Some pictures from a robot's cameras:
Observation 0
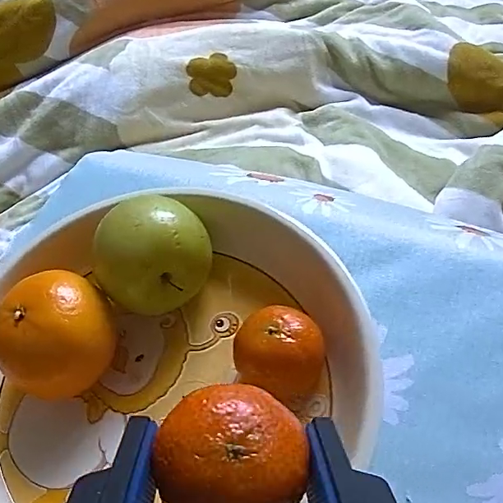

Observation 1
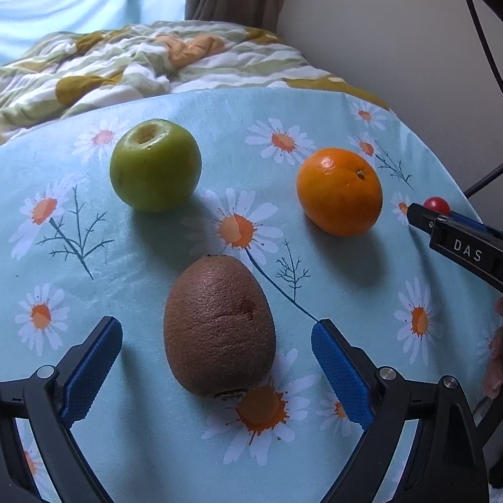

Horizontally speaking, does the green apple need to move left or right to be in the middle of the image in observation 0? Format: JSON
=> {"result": "right"}
